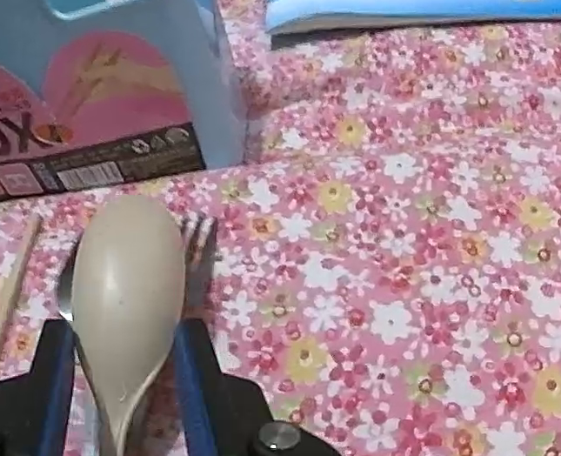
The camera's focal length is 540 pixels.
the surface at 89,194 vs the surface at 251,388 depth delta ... 4.2 inches
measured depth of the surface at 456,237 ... 6.4 inches
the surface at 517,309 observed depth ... 5.6 inches
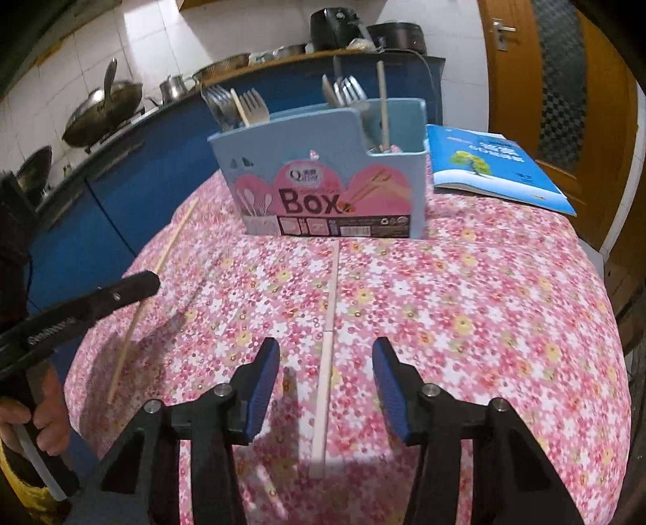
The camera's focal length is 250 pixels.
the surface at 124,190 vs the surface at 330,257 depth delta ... 9.0 inches
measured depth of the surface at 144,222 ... 20.2 inches
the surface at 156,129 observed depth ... 16.1 inches
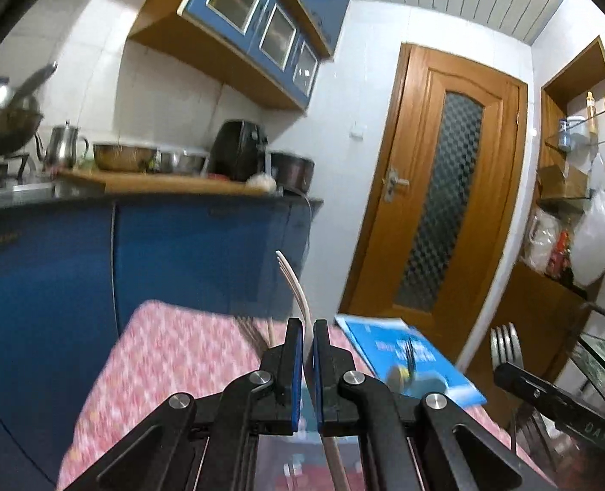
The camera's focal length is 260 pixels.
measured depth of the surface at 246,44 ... 30.8 inches
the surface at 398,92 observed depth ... 48.7 inches
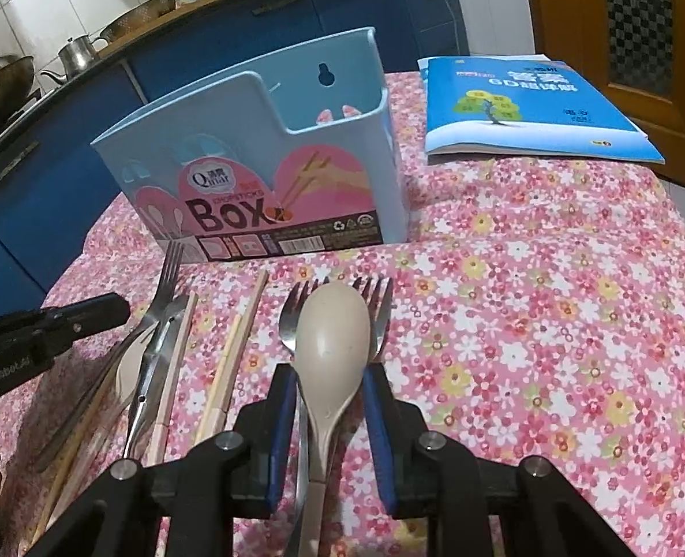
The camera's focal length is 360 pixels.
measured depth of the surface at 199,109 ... 5.9 inches
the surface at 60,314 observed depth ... 5.8 inches
